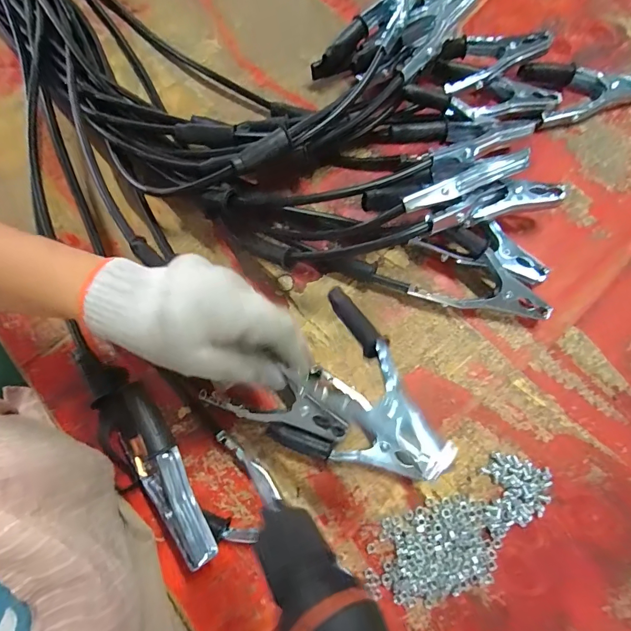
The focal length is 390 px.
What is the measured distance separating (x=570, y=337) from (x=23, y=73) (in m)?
0.70

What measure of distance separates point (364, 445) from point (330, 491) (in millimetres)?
54

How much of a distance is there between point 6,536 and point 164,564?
213mm

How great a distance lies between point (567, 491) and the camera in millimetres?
339

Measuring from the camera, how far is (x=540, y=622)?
0.31 m

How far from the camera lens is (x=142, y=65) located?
0.50 meters

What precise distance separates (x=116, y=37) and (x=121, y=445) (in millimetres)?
507

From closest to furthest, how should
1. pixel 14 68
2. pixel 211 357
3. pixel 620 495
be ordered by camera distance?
pixel 211 357
pixel 620 495
pixel 14 68

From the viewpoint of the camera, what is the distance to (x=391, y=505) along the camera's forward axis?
0.34 meters

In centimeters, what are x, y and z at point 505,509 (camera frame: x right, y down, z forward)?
(16.6, 17.0, 33.2)

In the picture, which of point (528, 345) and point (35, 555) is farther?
point (528, 345)

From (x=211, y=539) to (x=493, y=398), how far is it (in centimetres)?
27.7

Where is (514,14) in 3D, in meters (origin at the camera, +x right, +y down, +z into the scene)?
(0.267, -0.402, 0.531)

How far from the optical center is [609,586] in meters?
0.32

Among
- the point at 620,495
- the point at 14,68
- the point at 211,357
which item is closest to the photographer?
the point at 211,357

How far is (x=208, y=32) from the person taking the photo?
51.6cm

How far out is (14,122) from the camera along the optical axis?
1.581 feet

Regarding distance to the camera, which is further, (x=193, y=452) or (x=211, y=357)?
(x=193, y=452)

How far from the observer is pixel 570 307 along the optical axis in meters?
0.39

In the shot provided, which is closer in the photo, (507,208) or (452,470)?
(452,470)

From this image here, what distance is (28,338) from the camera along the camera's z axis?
393 mm

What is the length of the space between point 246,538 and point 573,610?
27.8 cm

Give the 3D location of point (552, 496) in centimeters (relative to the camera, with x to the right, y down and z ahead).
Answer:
(21.0, 16.1, 33.6)
